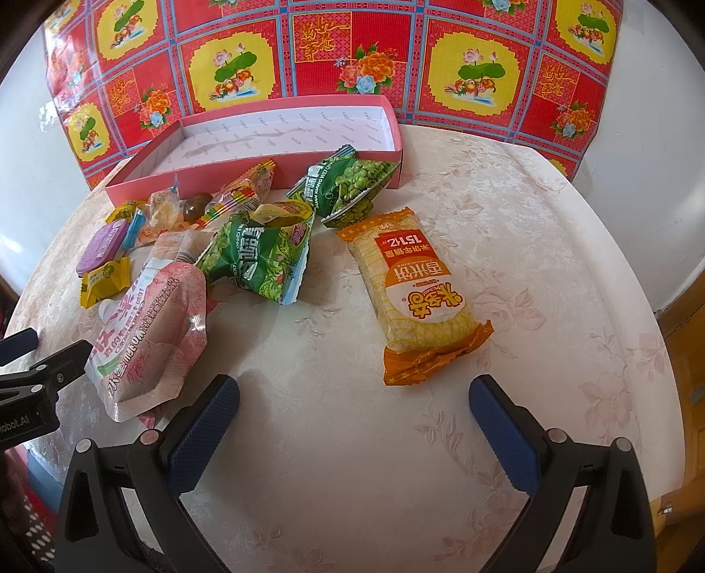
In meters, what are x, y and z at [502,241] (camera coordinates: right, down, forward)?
(0.100, -0.031, 0.163)

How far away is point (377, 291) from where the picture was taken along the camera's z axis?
0.118 metres

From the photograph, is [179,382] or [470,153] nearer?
[179,382]

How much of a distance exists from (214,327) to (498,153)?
1.029 ft

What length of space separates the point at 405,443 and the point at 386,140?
0.262m

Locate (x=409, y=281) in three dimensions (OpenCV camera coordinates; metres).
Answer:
(0.024, -0.002, 0.115)

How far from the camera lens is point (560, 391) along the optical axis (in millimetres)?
102

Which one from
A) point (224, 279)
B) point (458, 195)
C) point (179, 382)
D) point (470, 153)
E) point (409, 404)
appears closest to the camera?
point (179, 382)

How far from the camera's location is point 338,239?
16.2cm

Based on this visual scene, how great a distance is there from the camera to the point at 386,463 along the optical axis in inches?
3.55

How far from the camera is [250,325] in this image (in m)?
0.127

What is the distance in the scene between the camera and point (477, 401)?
3.78 inches

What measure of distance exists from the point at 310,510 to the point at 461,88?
15.69 inches

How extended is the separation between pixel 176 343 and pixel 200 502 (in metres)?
0.068

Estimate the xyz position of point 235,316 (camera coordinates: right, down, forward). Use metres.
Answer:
(-0.059, 0.015, 0.130)

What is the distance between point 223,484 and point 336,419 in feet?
0.186

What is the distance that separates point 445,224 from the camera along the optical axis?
173mm

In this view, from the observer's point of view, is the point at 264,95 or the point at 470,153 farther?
the point at 264,95

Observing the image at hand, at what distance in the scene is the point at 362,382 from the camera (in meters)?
0.111

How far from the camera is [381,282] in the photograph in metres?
0.118

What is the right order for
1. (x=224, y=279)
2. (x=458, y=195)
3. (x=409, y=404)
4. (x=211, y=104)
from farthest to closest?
1. (x=211, y=104)
2. (x=458, y=195)
3. (x=224, y=279)
4. (x=409, y=404)

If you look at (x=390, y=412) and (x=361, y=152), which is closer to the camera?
(x=390, y=412)
